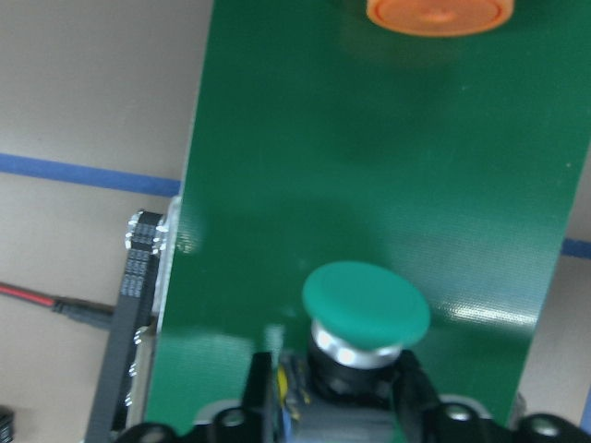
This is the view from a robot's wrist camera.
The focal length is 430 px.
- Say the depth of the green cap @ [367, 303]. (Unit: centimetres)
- Roughly 14.4 centimetres.
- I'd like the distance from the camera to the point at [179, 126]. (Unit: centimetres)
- Somewhere near 22.8 centimetres.
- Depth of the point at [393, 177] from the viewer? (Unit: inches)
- 6.3 inches from the camera.
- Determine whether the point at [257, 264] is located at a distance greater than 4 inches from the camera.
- yes
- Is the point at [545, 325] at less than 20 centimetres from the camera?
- no
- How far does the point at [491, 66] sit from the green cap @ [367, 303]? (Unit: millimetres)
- My estimate is 97 millimetres.
